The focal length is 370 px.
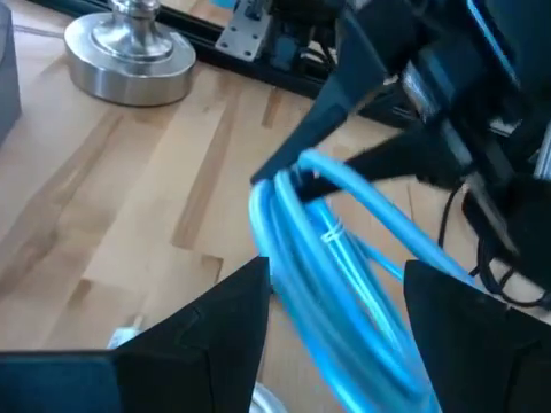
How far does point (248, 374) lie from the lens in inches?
3.30

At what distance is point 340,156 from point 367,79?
28.8 centimetres

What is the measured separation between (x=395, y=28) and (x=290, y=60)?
355 millimetres

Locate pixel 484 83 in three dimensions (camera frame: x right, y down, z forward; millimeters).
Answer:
(76, -45, 129)

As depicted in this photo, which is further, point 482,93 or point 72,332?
point 72,332

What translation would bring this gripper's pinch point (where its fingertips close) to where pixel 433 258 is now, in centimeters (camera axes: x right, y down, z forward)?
(3.4, -0.3, 1.3)

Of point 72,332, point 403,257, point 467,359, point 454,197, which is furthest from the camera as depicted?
point 454,197

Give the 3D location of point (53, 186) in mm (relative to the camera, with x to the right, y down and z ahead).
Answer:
(-173, -16, 302)

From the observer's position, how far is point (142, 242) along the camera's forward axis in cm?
28.8

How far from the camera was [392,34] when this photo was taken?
0.446ft

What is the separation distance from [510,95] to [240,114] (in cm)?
33.3

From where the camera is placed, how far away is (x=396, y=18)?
13.5cm

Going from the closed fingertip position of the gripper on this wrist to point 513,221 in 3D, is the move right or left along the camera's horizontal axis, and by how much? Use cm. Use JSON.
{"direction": "right", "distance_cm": 7.0}

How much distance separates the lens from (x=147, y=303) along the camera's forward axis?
25.7cm

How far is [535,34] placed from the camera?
0.291ft

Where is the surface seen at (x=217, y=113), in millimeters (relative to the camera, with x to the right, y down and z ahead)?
(-64, -104, 421)

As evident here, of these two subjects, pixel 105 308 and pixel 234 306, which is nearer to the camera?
pixel 234 306

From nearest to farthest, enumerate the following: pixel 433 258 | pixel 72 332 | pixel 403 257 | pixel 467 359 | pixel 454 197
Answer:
1. pixel 467 359
2. pixel 433 258
3. pixel 72 332
4. pixel 403 257
5. pixel 454 197

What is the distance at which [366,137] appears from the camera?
0.46 m

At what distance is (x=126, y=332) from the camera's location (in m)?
0.23

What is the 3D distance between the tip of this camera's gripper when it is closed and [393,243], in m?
0.27

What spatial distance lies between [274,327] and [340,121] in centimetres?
16.9

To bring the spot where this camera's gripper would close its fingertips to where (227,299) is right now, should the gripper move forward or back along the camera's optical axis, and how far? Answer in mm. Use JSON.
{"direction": "back", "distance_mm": 29}

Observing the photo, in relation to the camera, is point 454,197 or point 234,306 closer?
point 234,306

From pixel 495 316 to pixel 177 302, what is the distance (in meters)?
0.23

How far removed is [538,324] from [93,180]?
32.3 centimetres

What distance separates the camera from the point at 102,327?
0.24 m
